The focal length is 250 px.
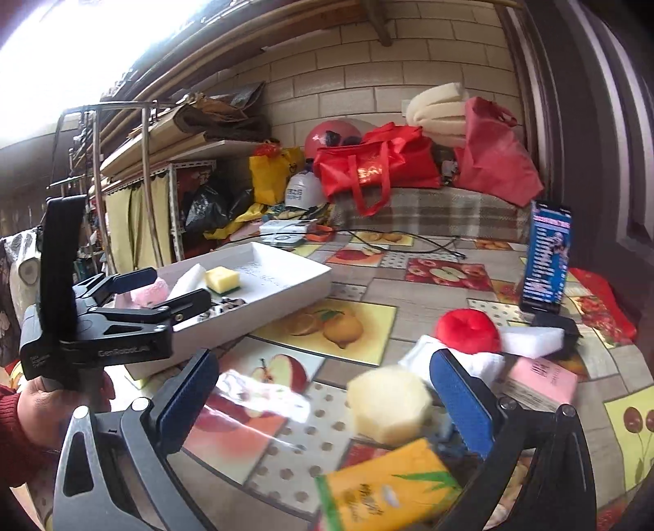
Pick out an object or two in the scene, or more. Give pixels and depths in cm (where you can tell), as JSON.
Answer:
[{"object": "red ball", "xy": [466, 328], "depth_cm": 20.3}, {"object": "white eraser block", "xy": [532, 340], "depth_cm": 16.2}, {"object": "orange tissue pack", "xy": [385, 488], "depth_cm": 9.7}, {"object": "blue box", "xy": [545, 255]}]

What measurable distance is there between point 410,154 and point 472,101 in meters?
0.279

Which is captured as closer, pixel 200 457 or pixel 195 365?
pixel 195 365

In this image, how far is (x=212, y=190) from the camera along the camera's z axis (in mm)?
1054

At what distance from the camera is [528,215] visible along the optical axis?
0.522 metres

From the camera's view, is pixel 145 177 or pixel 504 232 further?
pixel 145 177

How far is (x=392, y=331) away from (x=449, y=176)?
751 millimetres

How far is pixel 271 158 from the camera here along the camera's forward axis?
0.934m

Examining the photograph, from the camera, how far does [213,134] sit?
770 mm

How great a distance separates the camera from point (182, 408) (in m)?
0.071

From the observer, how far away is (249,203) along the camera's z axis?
1.049 metres

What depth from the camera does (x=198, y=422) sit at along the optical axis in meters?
0.169

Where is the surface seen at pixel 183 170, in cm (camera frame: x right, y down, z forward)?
(-68.2, -51.6, 100.8)

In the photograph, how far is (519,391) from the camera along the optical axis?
0.497ft

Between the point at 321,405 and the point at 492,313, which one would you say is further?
the point at 492,313

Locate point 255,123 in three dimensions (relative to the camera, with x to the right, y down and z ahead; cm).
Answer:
(-33.7, -75.4, 103.7)

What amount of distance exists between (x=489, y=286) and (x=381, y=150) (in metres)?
0.525

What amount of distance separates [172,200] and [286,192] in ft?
1.810
